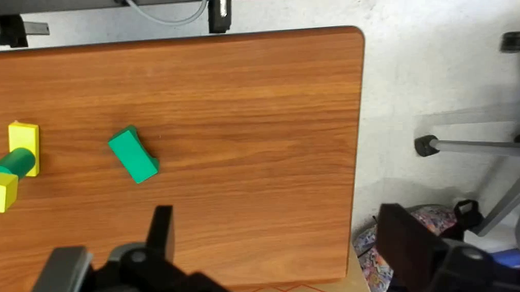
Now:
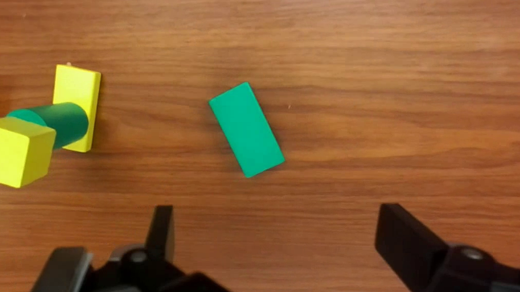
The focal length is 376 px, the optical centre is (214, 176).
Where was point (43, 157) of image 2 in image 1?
[13, 192]
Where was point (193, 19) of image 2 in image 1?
[92, 89]
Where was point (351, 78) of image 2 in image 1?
[193, 117]
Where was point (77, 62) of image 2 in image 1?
[21, 119]
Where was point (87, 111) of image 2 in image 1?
[33, 151]
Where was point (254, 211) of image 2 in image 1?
[149, 199]
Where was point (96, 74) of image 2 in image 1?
[35, 127]
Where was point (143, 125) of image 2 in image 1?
[71, 155]
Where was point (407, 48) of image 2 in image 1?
[223, 99]
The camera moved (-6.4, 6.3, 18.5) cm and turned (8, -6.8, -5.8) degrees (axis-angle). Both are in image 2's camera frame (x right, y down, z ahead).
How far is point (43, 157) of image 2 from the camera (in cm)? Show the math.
In image 1: (13, 192)
Lens distortion: small
Corrected for the turn = (13, 192) rotated by (-8, 6.8, 5.8) degrees = (62, 225)
Disparity in y = 225 - 157 = 68 px
Pixels from centre = 225 - 176 = 49 px
Depth = (focal length × move down - pixels from centre × move ahead) / disparity = (376 × 6.3 - 49 × 18.5) / 68 = (2368.8 - 906.5) / 68 = 1462.3 / 68 = 21.5 cm
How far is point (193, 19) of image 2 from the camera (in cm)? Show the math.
In image 1: (92, 89)
Lens distortion: small
Corrected for the turn = (92, 89) rotated by (-8, 6.8, 5.8) degrees = (148, 136)
Disparity in y = 136 - 19 = 117 px
Pixels from centre = 136 - 176 = -40 px
Depth = (focal length × move down - pixels from centre × move ahead) / disparity = (376 × 6.3 - (-40) × 18.5) / 117 = (2368.8 - (-740)) / 117 = 3108.8 / 117 = 26.6 cm
